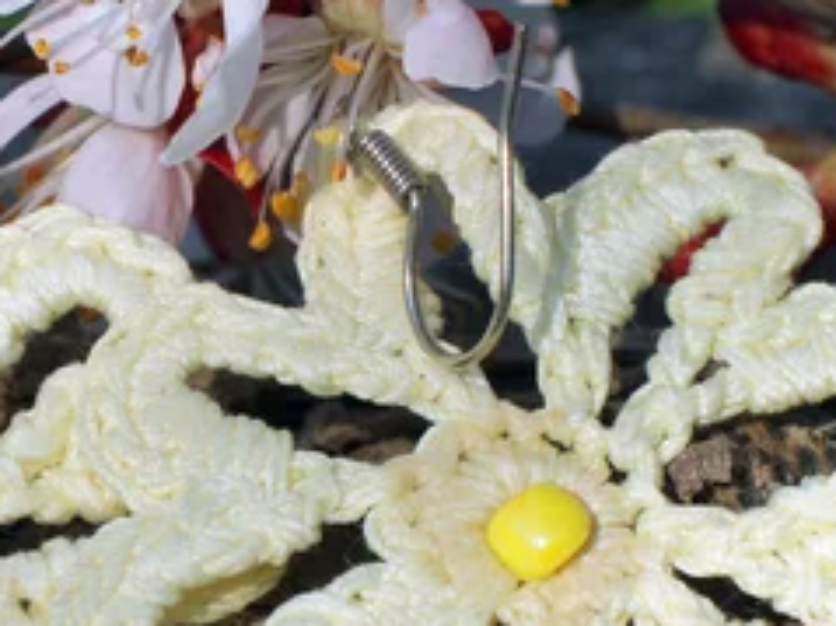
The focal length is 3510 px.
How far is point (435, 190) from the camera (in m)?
0.180
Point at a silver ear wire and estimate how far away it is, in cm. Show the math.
Pixel: (424, 194)
Opposite edges: (449, 365), (515, 36)
Size in pixels = √((515 − 449)² + (365 − 36)²) = 336 px
Actual size ≈ 1.7 cm
Depth = focal length × actual size / size in pixels = 3510 × 1.7 / 336 = 17.8 cm
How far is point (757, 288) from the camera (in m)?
0.179
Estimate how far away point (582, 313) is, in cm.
17.9
